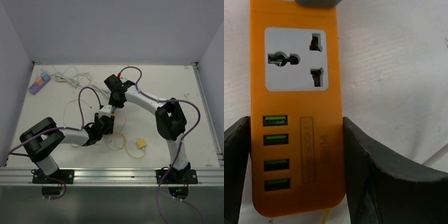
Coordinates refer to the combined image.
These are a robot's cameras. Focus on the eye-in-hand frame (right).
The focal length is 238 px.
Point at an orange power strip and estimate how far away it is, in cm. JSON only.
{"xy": [294, 13], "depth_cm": 12.7}
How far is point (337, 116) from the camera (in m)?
0.13
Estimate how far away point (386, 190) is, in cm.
6.4
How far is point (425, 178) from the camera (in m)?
0.06
